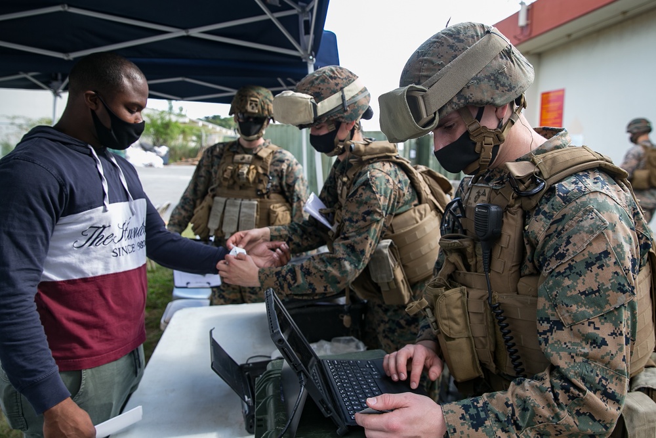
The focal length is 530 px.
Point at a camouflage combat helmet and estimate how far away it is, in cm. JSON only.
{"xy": [483, 83], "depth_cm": 103.2}
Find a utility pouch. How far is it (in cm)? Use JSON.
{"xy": [479, 316], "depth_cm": 108.5}
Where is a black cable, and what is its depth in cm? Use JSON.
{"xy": [486, 239], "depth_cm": 103.8}
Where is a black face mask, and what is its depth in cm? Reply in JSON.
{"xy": [462, 152], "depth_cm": 109.0}
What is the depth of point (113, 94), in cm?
134.5
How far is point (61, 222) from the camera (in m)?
1.208
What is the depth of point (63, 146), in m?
1.263
